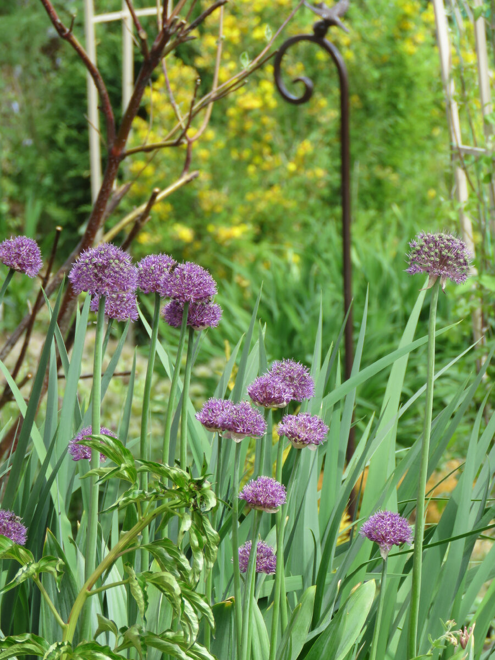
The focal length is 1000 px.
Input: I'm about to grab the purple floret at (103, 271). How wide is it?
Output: about 0.3 ft
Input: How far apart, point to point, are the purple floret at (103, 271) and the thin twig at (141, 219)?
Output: about 2.5 ft
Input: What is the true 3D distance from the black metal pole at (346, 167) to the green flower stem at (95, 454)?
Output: about 4.8 ft
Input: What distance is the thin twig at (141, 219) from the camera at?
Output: about 6.3 ft
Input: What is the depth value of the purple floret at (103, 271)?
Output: about 3.8 ft
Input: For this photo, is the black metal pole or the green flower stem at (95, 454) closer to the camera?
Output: the green flower stem
